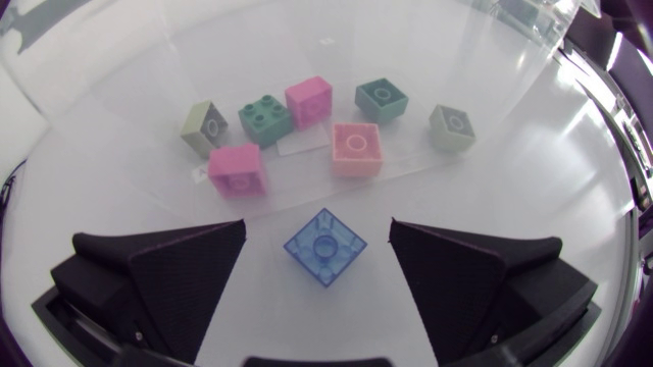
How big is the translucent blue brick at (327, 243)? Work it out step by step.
Physical size ≈ 3.0 cm
Edges: (305, 267), (344, 225)
Apparent size = √((344 − 305)² + (267 − 225)²) = 57 px
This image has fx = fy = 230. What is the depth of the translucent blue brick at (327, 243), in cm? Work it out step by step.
Depth = focal length × physical size / apparent size = 230 × 3.0 / 57 = 12.1 cm
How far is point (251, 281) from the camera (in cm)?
12.2
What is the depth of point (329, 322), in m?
0.109
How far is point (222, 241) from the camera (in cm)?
8.2
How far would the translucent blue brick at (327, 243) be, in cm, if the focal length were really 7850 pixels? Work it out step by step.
Depth = focal length × physical size / apparent size = 7850 × 3.0 / 57 = 413.2 cm
